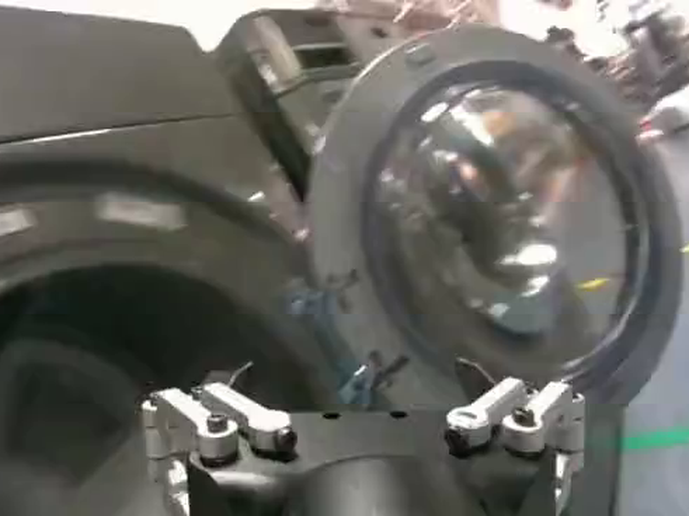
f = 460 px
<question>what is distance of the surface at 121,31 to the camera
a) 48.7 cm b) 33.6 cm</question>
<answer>a) 48.7 cm</answer>
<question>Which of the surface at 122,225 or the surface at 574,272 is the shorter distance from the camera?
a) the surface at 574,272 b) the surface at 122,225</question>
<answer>b) the surface at 122,225</answer>
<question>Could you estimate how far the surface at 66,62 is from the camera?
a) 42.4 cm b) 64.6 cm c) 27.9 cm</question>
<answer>a) 42.4 cm</answer>
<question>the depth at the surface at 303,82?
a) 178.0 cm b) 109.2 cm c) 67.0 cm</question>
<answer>c) 67.0 cm</answer>
